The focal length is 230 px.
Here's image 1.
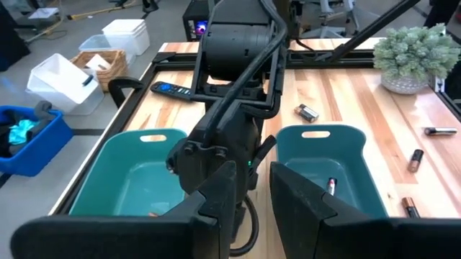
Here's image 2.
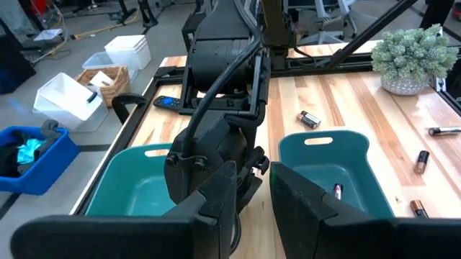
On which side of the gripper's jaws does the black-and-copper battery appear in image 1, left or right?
Right

